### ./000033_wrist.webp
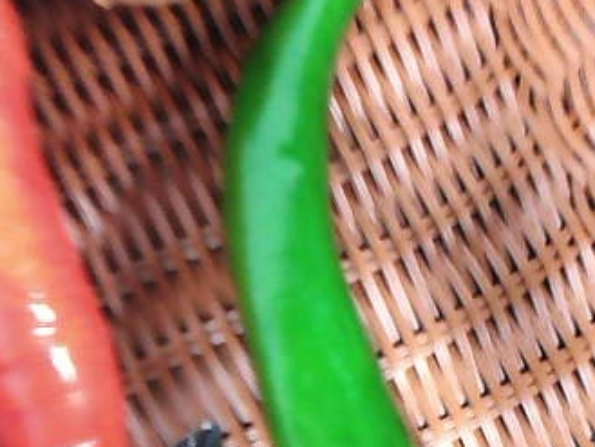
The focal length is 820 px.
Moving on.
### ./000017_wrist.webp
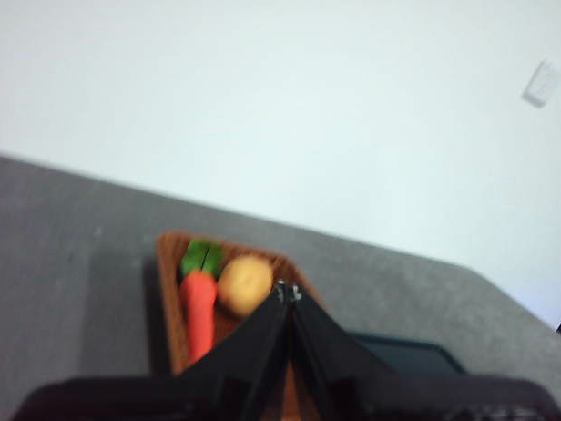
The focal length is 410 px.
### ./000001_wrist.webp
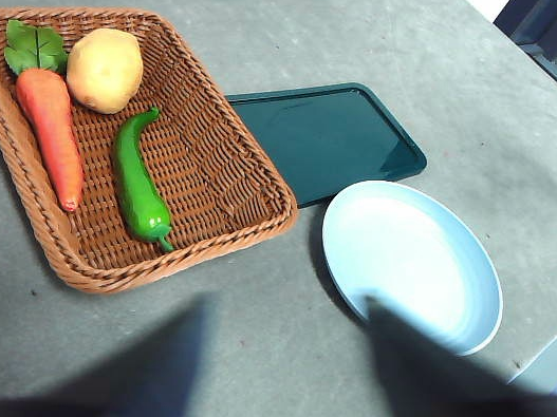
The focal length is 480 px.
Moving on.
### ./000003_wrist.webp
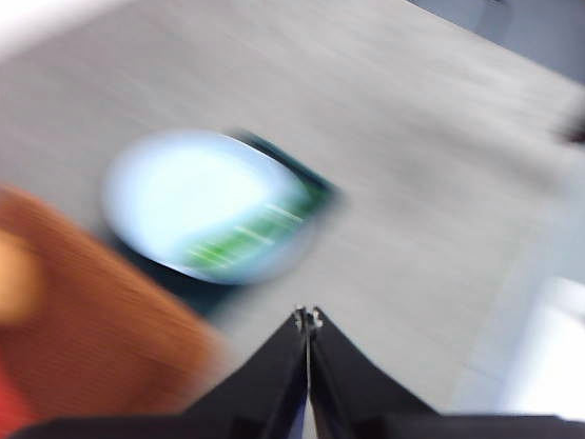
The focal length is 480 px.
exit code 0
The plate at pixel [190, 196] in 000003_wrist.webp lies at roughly 58.9 cm from the camera.
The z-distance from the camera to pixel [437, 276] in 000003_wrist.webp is 56.1 cm.
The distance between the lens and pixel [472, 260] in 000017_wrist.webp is 120.5 cm.
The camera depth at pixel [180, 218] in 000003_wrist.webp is 56.6 cm.
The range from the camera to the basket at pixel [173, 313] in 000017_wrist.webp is 37.1 cm.
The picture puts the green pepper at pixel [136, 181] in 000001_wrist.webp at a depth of 39.0 cm.
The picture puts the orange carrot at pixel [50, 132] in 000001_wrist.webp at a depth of 39.1 cm.
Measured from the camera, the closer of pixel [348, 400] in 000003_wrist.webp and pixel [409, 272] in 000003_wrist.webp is pixel [348, 400] in 000003_wrist.webp.
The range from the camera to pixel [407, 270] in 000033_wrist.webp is 18.8 cm.
